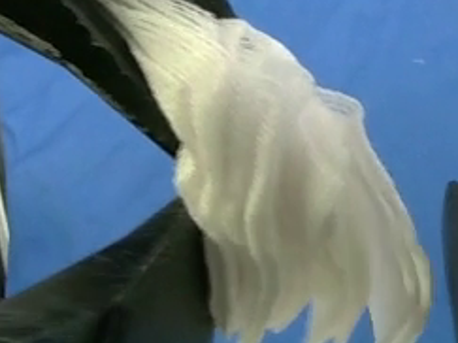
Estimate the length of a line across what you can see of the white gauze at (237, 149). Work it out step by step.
True span: about 3.0 cm
Edges: (175, 176), (352, 100)
Span in the image = sqrt((352 - 175)^2 + (176 - 100)^2) = 193 px
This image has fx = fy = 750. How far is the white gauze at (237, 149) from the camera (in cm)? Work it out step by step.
Distance = focal length * true span / span in the image = 750 * 3.0 / 193 = 11.7 cm
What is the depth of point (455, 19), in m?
0.39
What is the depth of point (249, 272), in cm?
12.2
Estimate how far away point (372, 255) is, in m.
0.12
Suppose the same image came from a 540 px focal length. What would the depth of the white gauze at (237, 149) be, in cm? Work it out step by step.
Distance = focal length * true span / span in the image = 540 * 3.0 / 193 = 8.4 cm
